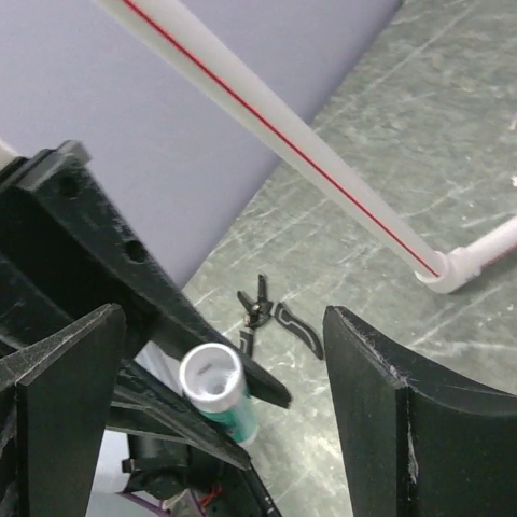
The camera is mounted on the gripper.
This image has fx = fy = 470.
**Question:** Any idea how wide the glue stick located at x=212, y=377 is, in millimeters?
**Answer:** 18 mm

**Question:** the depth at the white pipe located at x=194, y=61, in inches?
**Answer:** 8.9 in

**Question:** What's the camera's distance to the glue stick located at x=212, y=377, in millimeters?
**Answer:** 152 mm

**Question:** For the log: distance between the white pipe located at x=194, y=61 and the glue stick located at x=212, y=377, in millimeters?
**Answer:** 154 mm

